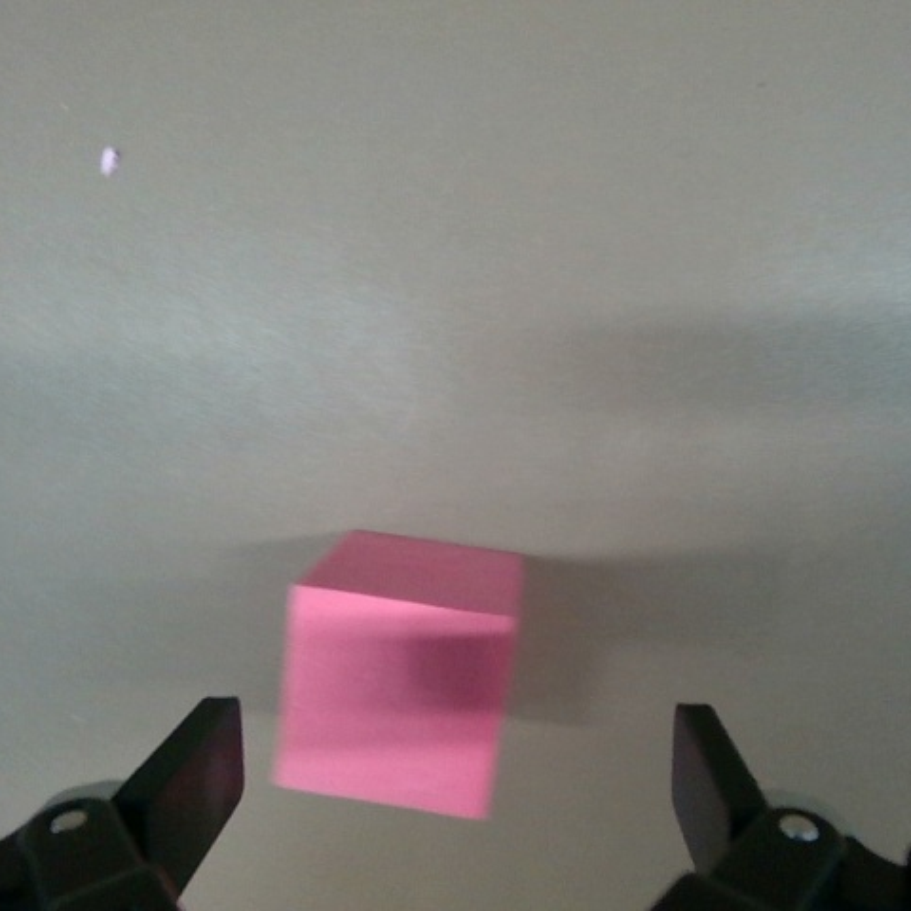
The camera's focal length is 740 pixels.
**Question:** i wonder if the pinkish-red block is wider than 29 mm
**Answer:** yes

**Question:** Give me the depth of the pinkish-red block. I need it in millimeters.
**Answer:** Roughly 199 mm from the viewpoint.

